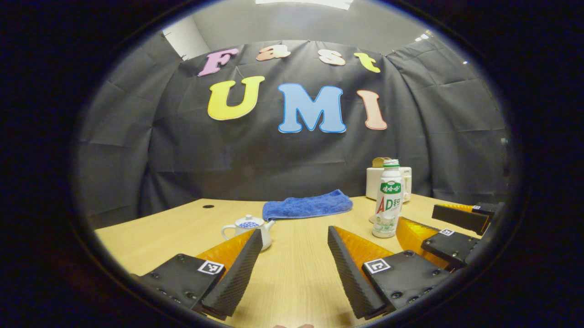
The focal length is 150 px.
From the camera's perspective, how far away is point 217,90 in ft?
2.254

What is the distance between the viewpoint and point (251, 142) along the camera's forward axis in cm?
71.8

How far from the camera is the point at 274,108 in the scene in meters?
0.712

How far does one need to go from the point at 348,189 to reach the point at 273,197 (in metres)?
0.399

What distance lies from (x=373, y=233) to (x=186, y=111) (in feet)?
3.711

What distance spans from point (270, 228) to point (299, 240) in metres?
0.114

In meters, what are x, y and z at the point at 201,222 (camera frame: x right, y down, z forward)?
(-0.329, 0.218, 0.405)

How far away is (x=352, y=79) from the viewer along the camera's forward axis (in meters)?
0.722

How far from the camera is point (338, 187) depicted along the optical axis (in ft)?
2.431

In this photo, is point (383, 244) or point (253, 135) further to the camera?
point (253, 135)

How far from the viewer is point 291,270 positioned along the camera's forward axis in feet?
0.660

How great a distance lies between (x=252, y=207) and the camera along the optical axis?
63.6 cm

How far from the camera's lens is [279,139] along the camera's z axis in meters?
0.722

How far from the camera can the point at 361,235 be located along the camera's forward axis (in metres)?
0.315

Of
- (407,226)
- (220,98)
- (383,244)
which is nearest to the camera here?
(407,226)

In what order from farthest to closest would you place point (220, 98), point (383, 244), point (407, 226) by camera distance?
point (220, 98) > point (383, 244) > point (407, 226)

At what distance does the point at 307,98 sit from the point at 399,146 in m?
0.633

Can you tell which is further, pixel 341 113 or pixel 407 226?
pixel 341 113

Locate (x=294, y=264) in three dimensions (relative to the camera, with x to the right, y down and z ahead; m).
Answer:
(-0.003, 0.211, 0.221)

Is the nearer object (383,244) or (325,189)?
(383,244)

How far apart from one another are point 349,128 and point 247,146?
1.799 ft

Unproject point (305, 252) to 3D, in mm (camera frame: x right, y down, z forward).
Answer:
(22, 209, 267)

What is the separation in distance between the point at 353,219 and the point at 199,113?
3.230ft
